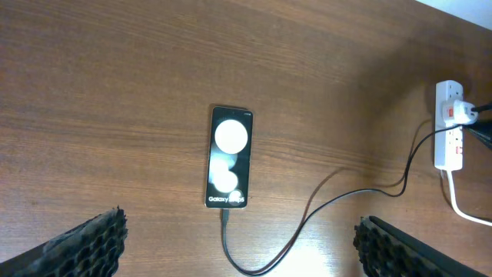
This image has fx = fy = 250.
Q: In camera-relative terms, what left/right, up/down and forward/back movement carries the socket at <448, 139> to the position of the phone at <231, 131>?
A: Left 48 centimetres, up 1 centimetre and back 14 centimetres.
Q: Is the phone too wide to go between the gripper's fingers at their full opening of 2.9 centimetres? Return a boolean.
A: True
